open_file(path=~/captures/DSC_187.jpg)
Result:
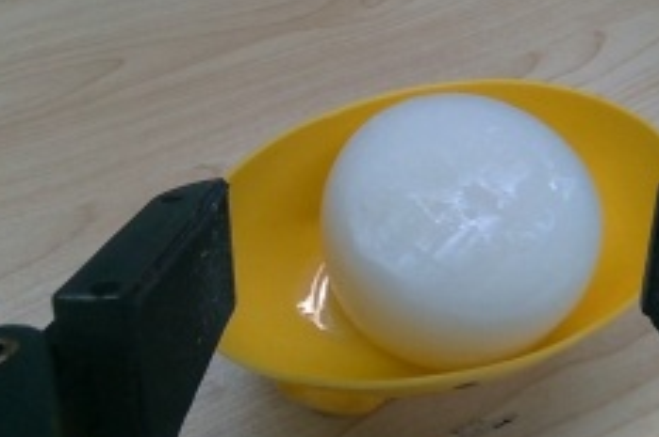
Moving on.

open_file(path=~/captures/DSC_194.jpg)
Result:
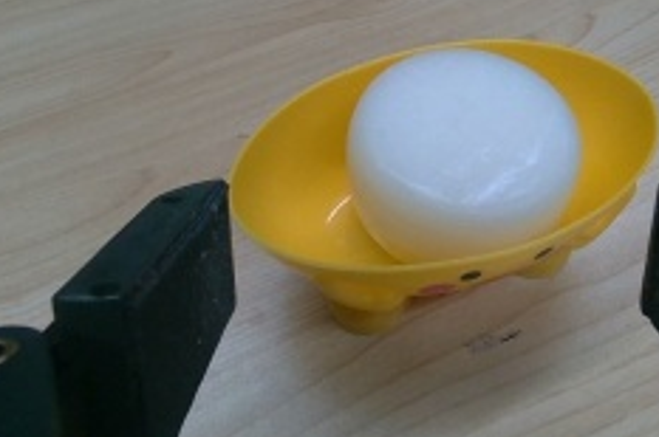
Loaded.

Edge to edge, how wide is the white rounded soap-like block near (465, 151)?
Just about 6.3cm.
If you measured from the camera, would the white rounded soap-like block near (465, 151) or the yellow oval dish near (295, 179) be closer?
Looks like the white rounded soap-like block.
